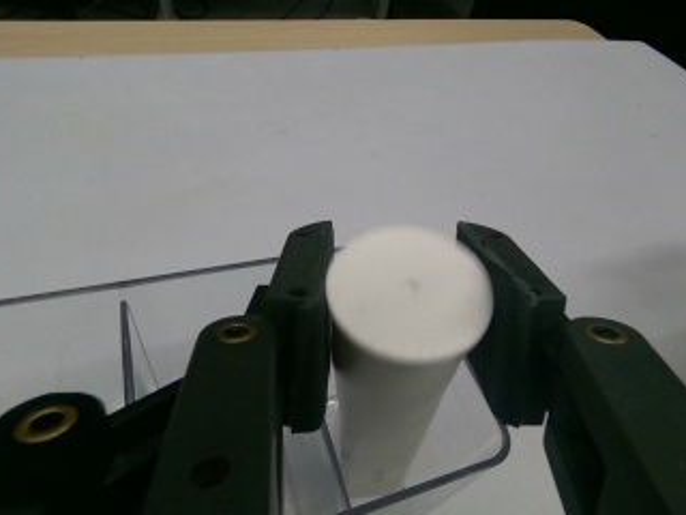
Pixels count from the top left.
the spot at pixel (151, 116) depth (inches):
12
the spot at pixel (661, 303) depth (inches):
11
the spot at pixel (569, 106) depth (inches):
16
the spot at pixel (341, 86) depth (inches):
14
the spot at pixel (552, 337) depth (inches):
3
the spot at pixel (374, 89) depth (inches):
15
